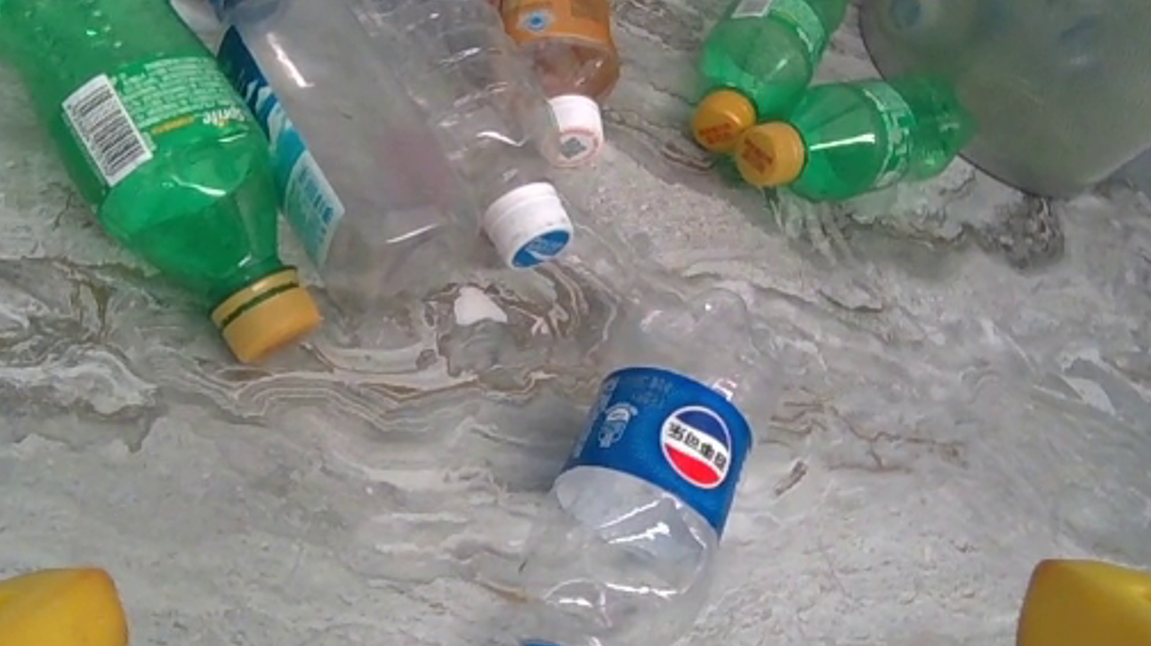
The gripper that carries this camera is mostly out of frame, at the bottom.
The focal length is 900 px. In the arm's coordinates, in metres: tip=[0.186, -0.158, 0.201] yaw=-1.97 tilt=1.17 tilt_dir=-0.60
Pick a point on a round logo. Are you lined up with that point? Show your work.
Round logo: at (699, 448)
Where the gripper would land if lowered straight down: below the image
Error right in the image ≈ 0.106 m
Error up in the image ≈ 0.107 m
Image right, in the arm's axes = (cos(yaw), sin(yaw)) = (cos(-1.97), sin(-1.97)) = (-0.389, -0.921)
Image up, in the arm's axes = (-sin(yaw), cos(yaw)) = (0.921, -0.389)
Move = error right × image right + error up × image up = 0.106 × (-0.389, -0.921) + 0.107 × (0.921, -0.389) = (0.057, -0.139) m
New position = tip + move = (0.186, -0.158) + (0.057, -0.139) = (0.243, -0.297) m
Distance to move = √(0.057² + (-0.139)²) = 0.150 m
Lined up (within 0.02 m)? 0.150 ≥ 0.02, so no
